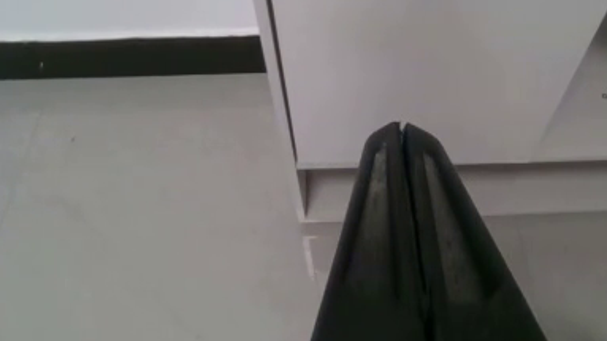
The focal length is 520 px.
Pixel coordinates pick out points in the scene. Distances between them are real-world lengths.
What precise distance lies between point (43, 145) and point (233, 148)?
0.24m

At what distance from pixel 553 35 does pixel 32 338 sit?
22.18 inches

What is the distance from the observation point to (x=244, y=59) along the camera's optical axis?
70.1cm

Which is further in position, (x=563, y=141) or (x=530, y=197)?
(x=530, y=197)

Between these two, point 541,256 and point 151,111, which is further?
point 151,111

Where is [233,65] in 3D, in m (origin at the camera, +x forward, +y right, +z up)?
(0.712, -0.094, 0.141)

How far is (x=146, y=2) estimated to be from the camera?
2.101 ft

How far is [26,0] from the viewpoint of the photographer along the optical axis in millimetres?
644

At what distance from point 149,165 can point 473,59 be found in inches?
17.11

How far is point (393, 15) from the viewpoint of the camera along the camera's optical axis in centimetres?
33.4

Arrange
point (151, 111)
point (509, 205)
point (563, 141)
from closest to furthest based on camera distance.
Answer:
point (563, 141), point (509, 205), point (151, 111)

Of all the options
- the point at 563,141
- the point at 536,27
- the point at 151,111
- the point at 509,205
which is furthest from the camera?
the point at 151,111

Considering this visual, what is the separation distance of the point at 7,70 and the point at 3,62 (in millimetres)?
13

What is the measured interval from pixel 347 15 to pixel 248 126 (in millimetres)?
362

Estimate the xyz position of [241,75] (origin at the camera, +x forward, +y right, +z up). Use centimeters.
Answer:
(72.4, -8.5, 13.1)

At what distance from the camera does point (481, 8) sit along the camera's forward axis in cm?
32.6

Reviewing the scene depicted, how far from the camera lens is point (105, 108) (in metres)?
0.71

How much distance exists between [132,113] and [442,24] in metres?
0.48

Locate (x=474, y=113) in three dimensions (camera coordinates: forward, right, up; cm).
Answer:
(41.7, 14.1, 4.7)

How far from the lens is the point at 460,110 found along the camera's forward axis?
41.3cm

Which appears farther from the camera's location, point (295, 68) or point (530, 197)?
point (530, 197)

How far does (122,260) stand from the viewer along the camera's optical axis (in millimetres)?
596

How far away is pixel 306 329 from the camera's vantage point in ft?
1.79
